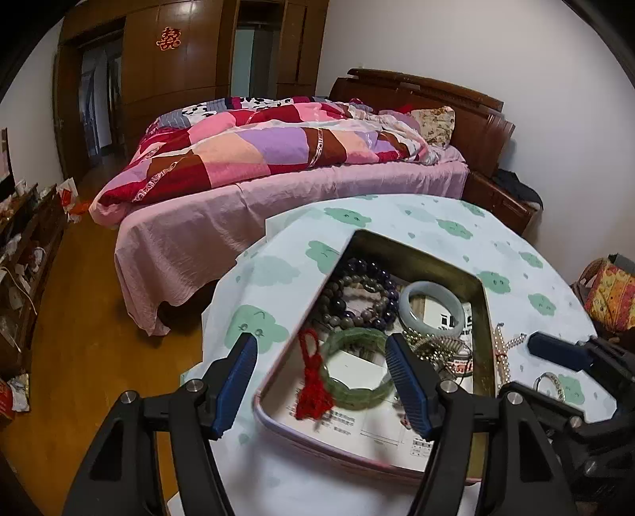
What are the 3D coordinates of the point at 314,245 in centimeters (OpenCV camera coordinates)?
(-0.7, -3.1, 27.3)

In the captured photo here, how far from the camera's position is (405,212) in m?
0.370

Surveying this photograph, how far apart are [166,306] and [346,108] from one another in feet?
5.045

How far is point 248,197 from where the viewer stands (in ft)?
2.311

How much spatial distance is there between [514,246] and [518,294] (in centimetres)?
14.4

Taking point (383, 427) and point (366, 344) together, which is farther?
point (366, 344)

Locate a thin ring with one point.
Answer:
(549, 383)

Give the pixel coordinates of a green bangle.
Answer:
[353, 369]

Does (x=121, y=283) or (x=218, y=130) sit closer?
(x=121, y=283)

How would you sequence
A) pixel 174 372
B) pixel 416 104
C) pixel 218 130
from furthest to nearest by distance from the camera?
pixel 416 104
pixel 218 130
pixel 174 372

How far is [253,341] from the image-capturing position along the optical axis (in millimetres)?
110

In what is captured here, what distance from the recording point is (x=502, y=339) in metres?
0.214

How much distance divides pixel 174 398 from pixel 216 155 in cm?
77.5

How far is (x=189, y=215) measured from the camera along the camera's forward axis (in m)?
0.619

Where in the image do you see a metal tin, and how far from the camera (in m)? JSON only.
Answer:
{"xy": [482, 318], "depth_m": 0.189}

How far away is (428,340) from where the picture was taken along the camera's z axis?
0.579ft

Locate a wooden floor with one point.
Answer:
[79, 337]

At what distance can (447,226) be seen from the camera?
14.29 inches

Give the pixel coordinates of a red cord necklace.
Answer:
(312, 381)

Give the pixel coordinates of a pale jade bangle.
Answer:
[431,308]

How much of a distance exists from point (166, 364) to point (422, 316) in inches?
34.21

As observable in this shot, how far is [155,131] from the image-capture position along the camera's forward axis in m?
1.007

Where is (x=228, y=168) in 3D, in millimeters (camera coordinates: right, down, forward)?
(-286, -328, 670)
